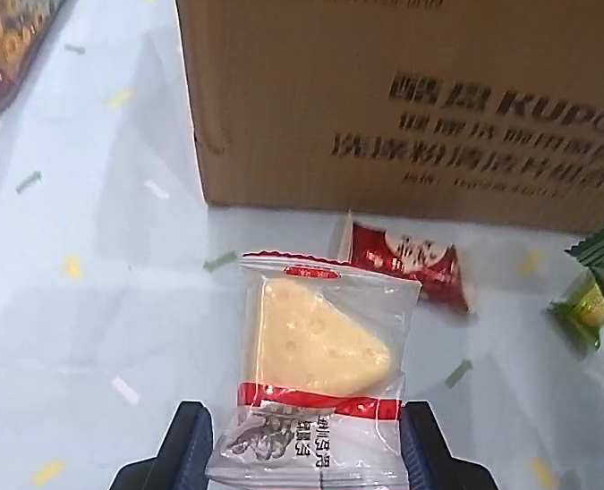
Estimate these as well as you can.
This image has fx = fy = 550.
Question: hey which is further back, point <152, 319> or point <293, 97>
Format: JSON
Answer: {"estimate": "point <152, 319>"}

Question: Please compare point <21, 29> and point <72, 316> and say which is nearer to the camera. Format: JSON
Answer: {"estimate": "point <72, 316>"}

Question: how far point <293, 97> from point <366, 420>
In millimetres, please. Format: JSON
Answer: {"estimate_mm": 110}

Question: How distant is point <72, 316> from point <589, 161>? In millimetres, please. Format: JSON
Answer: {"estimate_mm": 224}

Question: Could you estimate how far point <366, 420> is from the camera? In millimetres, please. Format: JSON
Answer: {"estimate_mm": 114}

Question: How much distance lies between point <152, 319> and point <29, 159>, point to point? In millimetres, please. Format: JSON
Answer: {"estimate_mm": 114}

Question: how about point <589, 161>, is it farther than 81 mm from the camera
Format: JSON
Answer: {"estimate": true}

